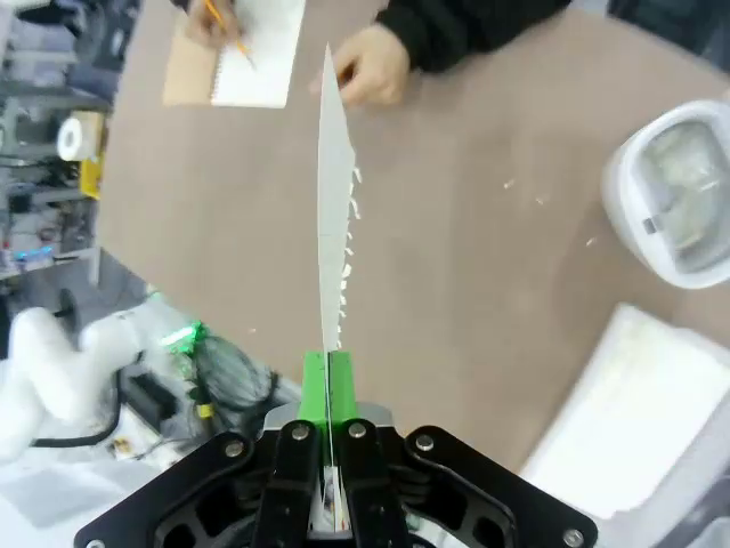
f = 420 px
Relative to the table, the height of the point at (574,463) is 1.5 cm.
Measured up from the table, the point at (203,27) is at 7.8 cm.
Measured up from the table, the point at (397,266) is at 0.0 cm.
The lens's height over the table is 45.9 cm.
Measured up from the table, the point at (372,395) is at 0.0 cm.
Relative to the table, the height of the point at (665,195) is 7.0 cm.
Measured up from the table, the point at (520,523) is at 39.3 cm.
